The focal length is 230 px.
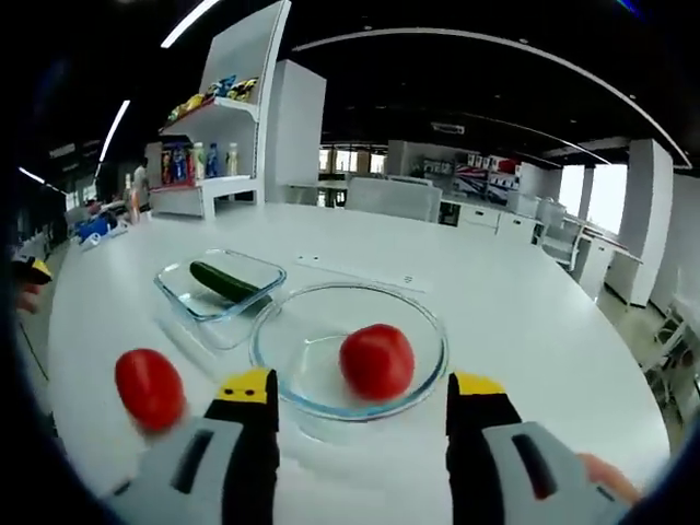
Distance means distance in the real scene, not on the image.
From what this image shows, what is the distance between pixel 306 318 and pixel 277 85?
3.139 meters

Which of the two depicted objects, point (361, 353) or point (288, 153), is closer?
point (361, 353)

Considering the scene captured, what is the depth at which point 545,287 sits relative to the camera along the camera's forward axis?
1.401 ft

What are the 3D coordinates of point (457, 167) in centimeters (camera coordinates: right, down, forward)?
(296.1, -301.3, 641.1)

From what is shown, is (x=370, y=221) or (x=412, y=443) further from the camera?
(x=370, y=221)

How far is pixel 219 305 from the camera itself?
29.3 cm

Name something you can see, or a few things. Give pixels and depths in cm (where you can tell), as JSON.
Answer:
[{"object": "rectangular clear glass container", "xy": [175, 291]}, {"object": "white table", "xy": [526, 317], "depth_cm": 31.5}, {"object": "round clear glass bowl", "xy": [421, 366]}]

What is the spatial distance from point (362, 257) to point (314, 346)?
0.289m

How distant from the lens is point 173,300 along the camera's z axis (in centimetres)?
20.2

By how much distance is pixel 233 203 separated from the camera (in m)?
1.190

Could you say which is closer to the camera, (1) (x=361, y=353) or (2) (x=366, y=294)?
(1) (x=361, y=353)

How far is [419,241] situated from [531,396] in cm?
54.8

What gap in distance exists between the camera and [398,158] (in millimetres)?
6412

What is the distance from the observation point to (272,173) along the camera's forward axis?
256.7 centimetres

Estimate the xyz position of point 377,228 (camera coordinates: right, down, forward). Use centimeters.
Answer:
(4.8, -12.1, 78.3)

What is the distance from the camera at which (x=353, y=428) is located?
0.517 ft

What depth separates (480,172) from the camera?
6334 millimetres

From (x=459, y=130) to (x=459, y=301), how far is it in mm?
6588
